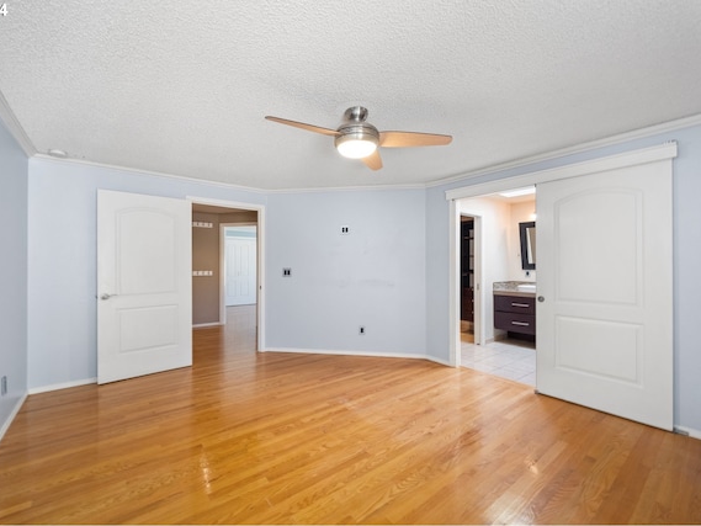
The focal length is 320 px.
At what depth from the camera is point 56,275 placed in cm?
313

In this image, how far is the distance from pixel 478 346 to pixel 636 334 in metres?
2.52

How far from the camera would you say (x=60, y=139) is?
267 cm

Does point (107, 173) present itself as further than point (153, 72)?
Yes

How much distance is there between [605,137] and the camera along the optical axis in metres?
2.68

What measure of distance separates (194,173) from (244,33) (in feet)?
8.51

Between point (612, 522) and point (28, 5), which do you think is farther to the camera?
point (612, 522)

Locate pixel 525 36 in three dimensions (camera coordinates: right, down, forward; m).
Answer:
(0.80, -1.04, 1.49)

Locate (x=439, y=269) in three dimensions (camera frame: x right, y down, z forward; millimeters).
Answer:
(1103, 79, 4064)

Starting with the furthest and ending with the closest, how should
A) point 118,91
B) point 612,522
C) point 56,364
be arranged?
point 56,364, point 118,91, point 612,522

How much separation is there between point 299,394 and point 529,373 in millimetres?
2612

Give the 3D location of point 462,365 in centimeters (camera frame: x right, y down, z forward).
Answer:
(138, 127, 403)

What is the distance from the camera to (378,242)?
4.35 metres

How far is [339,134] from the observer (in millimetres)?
2044

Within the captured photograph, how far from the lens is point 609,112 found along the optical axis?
2258 mm

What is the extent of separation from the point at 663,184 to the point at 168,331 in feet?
15.9

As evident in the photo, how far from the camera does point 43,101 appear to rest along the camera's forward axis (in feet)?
6.73

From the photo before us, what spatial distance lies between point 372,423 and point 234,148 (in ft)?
8.54

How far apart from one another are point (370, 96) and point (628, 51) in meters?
1.31

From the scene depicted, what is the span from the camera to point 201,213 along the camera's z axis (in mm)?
6471

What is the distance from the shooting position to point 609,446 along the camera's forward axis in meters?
2.24

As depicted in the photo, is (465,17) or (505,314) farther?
(505,314)

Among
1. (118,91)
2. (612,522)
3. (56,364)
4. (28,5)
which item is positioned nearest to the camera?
(28,5)
